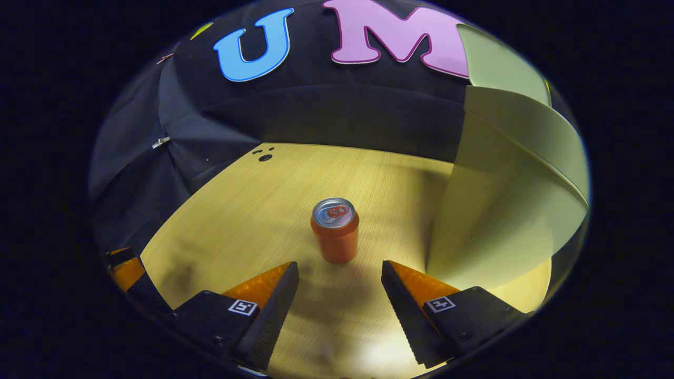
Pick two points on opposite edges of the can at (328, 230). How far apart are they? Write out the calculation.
Physical size ≈ 5.2 cm
Edges: (313, 230), (357, 230)
Size in pixels = 357 - 313 = 44 px
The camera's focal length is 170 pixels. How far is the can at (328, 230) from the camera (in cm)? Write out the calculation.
Depth = focal length * physical size / size in pixels = 170 * 5.2 / 44 = 20.1 cm
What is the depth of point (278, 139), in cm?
65.4
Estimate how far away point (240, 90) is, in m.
0.415
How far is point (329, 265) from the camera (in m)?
0.253
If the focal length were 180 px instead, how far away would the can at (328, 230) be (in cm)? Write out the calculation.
Depth = focal length * physical size / size in pixels = 180 * 5.2 / 44 = 21.3 cm
